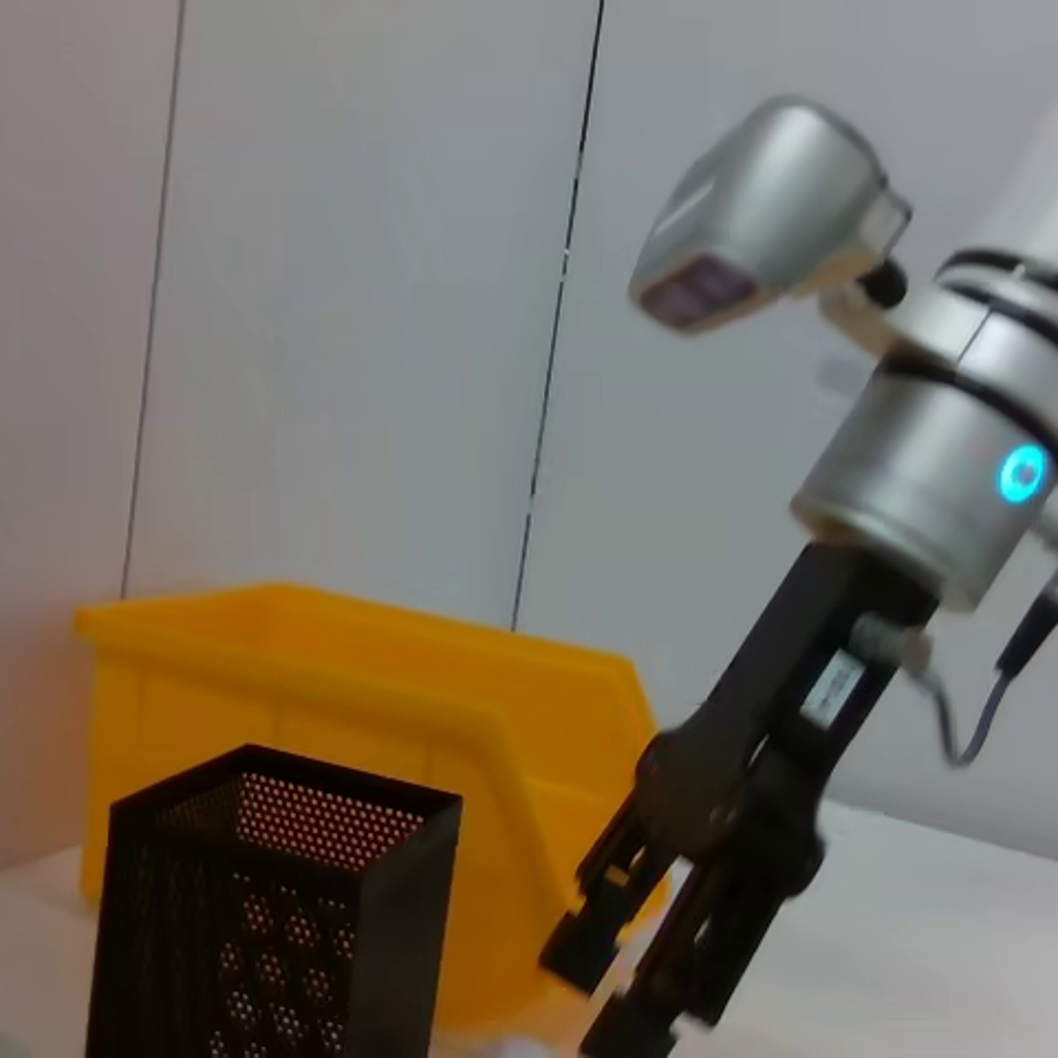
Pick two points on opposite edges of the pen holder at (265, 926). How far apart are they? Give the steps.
Real span ≈ 9.4 cm
Edge pixels: (102, 894), (445, 928)
Apparent span = √((445 − 102)² + (928 − 894)²) = 345 px
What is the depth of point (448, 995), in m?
0.465
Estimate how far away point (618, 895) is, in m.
0.384
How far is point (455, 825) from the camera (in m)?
0.375
